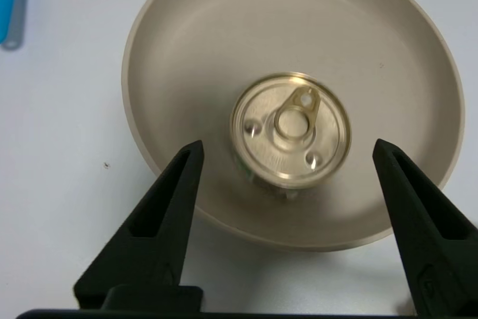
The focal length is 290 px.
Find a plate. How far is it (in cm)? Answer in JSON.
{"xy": [176, 53], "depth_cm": 20.1}
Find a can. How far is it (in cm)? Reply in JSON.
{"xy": [291, 129], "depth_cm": 16.5}
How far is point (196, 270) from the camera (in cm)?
16.9
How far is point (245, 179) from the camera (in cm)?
18.7
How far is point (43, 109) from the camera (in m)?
0.18
